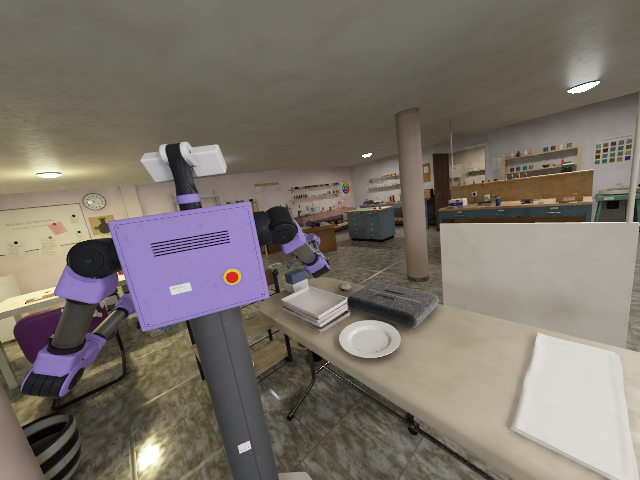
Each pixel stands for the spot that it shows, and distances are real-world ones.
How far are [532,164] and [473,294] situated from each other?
5527 millimetres

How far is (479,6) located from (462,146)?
5.927m

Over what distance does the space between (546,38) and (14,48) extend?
9.816 ft

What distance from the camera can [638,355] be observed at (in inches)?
30.15

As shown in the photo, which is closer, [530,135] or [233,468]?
[233,468]

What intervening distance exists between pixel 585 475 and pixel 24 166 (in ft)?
13.488

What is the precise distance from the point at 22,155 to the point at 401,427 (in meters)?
3.565

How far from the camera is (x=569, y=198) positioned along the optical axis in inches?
117.42

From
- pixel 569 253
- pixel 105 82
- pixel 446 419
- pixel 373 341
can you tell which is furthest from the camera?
pixel 569 253

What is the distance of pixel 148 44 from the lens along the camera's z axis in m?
0.953

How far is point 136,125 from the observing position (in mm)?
1741

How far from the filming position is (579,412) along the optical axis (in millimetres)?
612

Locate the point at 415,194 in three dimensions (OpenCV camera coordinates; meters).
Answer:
(1.265, -0.603, 3.046)

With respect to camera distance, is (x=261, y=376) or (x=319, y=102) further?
(x=319, y=102)

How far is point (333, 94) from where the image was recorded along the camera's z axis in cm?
195.5

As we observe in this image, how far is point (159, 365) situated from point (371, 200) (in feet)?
24.352

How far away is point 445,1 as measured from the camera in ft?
3.577

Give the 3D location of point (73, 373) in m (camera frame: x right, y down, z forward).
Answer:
(-0.710, 0.385, 0.662)

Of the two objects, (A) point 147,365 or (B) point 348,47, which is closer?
(B) point 348,47

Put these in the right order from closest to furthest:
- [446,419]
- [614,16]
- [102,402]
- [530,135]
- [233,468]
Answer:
[446,419], [233,468], [614,16], [102,402], [530,135]

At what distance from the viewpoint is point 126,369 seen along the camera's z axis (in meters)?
2.284

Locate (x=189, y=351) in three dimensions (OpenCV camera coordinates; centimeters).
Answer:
(-138.0, 117.9, 243.0)

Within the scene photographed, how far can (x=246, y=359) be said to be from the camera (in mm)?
751
